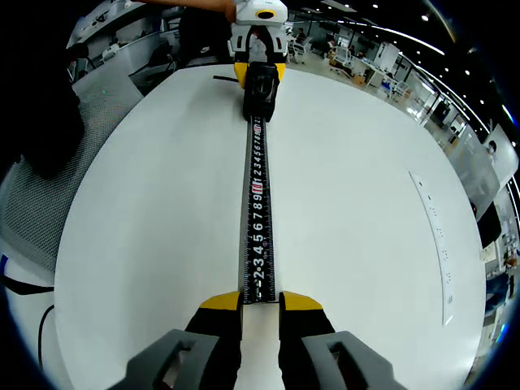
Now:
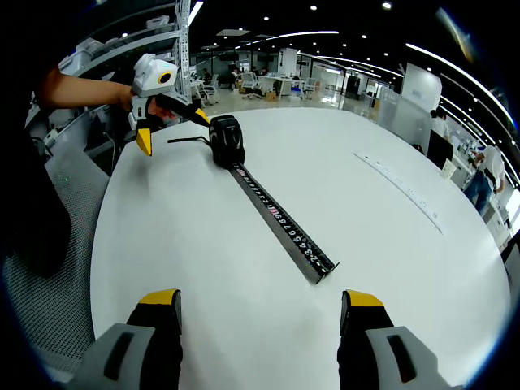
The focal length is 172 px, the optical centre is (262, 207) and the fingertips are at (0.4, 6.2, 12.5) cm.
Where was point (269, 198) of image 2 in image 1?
[264, 171]
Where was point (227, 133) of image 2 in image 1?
[256, 81]
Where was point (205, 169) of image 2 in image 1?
[229, 114]
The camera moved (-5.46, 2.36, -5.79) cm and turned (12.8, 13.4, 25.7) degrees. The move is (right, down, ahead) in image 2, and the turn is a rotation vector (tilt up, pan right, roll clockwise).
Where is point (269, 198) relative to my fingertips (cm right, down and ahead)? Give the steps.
Match in image 1: (264, 171)
Lens distortion: small
Without the rotation = (264, 171) rotated by (-12.8, -13.4, -25.7) degrees = (217, 220)
Disparity in x = 217 - 269 = -52 px
Pixels from centre = 217 - 262 = -45 px
Depth = (focal length * move right - pixels from centre * move ahead) / disparity = (172 * (-5.46) - (-45) * (-5.79)) / (-52) = (-939.12 - 260.55) / (-52) = -1199.67 / (-52) = 23.1 cm
Right of the camera = (x - centre x) * depth / focal length = (269 - 262) * 23.1 / 172 = 0.9 cm
Down from the camera = (y - centre y) * depth / focal length = (198 - 207) * 23.1 / 172 = -1.2 cm
Offset = (right, down, depth) - fingertips = (0.9, -1.2, 23.1) - (0.4, 6.2, 12.5) = (0.5, -7.4, 10.6) cm
If I closed now, would that point be between the fingertips? no
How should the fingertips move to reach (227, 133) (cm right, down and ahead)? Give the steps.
Match in image 1: (256, 81)
Lens distortion: too large to triangulate
Estimated depth ≈ 26.2 cm
Right of the camera ≈ -5.8 cm
Down from the camera ≈ -12.2 cm
Offset = (right, down, depth) - fingertips = (-5.8, -12.2, 26.2) - (0.4, 6.2, 12.5) = (-6.2, -18.4, 13.7) cm
If I closed now, would that point be between the fingertips? no
